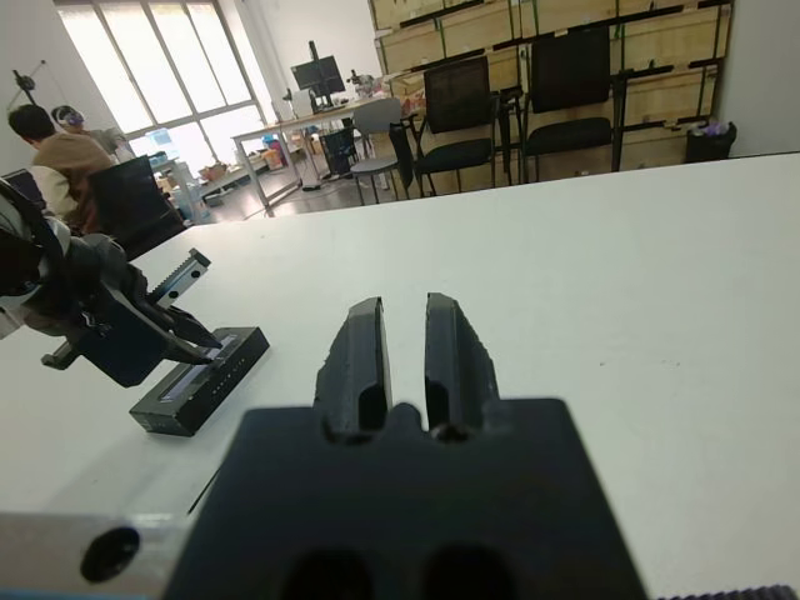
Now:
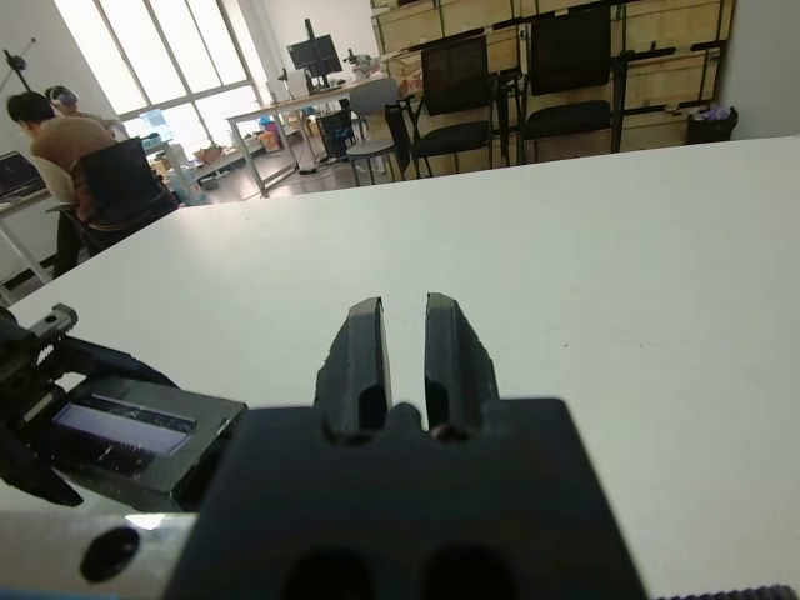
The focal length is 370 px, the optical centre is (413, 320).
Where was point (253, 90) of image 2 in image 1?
[257, 110]
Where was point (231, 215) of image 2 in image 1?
[241, 233]
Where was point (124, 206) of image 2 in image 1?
[131, 224]
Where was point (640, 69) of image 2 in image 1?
[639, 86]
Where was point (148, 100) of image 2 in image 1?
[154, 119]
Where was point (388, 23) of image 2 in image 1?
[390, 44]
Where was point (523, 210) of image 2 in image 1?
[536, 228]
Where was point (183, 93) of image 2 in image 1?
[188, 112]
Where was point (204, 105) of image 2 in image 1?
[209, 124]
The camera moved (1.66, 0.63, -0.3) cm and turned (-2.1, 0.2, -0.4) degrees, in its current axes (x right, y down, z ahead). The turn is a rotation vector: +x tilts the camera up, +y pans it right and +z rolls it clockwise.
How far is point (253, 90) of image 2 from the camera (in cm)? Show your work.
Same point in image 1: (257, 110)
Lens distortion: small
Without the rotation = (257, 110) rotated by (2.1, -0.2, 0.4) degrees = (254, 90)
Parallax in x = 254 − 253 = 1 px, too small to triangulate
Depth by eye ≈ 460.4 cm
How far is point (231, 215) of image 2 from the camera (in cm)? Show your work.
Same point in image 1: (241, 233)
Lens distortion: small
Without the rotation = (241, 233) rotated by (2.1, -0.2, 0.4) degrees = (238, 217)
Parallax in x = 238 − 231 = 7 px, too small to triangulate
Depth by eye ≈ 79.1 cm
